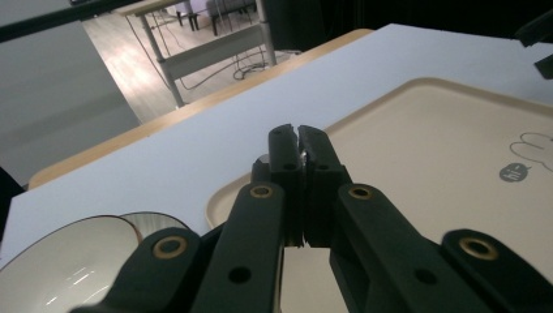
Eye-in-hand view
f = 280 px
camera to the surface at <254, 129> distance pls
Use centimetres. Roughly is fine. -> Depth: 42 cm.
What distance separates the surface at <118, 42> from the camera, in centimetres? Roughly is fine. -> Roughly 434 cm.
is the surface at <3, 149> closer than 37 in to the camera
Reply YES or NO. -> NO
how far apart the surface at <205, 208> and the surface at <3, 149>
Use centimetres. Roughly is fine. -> Straight line: 175 cm.
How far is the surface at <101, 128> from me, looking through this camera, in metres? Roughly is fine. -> Depth: 1.65 m.
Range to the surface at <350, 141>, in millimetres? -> Maybe 354 mm.
